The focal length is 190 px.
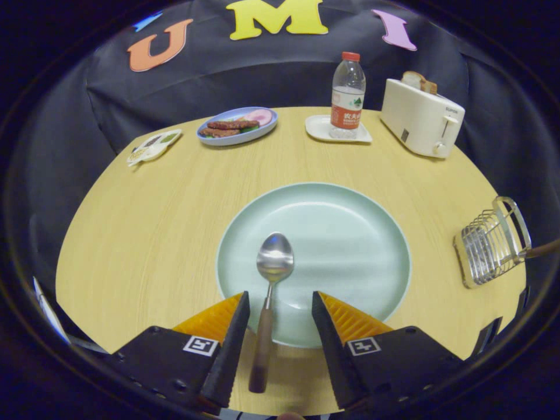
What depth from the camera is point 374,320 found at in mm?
85

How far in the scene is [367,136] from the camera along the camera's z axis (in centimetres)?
35.4

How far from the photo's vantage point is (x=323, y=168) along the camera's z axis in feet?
0.98

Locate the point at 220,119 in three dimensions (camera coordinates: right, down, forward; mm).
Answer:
(-167, -288, 444)

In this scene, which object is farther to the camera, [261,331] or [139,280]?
[139,280]

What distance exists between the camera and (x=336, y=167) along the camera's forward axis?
29.9cm

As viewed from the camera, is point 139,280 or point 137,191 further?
point 137,191

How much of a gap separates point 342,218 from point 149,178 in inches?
15.91

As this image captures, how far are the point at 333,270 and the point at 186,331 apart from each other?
0.509ft

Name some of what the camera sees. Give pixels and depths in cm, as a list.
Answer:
- table (157, 222): 25.6 cm
- plate (349, 233): 20.9 cm

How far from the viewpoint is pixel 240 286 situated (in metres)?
0.17

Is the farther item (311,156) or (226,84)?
(226,84)

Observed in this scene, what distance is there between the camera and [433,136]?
0.821ft

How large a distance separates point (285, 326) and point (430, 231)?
23.1 cm

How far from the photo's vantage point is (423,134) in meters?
0.26

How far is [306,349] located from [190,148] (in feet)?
1.61

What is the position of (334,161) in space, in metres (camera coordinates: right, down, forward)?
(0.095, -0.097, 0.309)

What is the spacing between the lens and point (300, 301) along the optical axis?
0.537 feet
